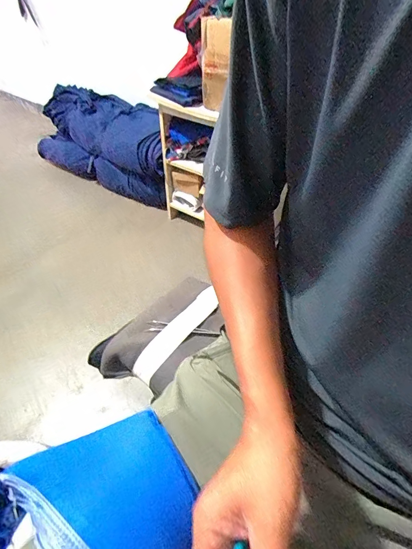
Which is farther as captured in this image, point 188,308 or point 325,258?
point 188,308

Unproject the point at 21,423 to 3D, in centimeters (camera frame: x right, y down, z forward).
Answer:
(-54.0, 43.6, 96.3)

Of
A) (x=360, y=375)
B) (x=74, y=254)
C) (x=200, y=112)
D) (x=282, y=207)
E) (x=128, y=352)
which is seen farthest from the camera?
(x=74, y=254)

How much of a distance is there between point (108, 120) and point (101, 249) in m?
0.65

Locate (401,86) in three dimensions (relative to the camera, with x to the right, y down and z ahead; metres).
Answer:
(0.108, -0.104, 0.183)

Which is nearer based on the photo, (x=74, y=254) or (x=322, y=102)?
(x=322, y=102)

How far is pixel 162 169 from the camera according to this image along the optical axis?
1479 mm

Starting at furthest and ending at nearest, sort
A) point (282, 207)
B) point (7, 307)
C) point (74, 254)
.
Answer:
point (74, 254)
point (7, 307)
point (282, 207)

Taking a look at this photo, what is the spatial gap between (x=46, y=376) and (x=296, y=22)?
1.10m

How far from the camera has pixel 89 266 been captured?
151.6 centimetres

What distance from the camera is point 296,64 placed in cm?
22.2

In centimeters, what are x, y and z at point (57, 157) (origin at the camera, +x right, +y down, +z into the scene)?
(-79.8, -63.1, 177.0)

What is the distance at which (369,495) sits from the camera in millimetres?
329

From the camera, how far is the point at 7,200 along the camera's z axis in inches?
62.43

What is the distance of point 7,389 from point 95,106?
135.4 centimetres

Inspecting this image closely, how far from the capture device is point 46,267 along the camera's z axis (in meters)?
1.43

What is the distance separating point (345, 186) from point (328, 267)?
0.07 metres

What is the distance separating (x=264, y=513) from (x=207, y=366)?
208 millimetres

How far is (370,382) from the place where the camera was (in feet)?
0.92

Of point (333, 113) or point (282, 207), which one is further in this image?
point (282, 207)

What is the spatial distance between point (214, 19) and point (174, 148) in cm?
52.9

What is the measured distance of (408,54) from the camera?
17.3 centimetres

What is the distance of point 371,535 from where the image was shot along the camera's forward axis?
32.2 cm
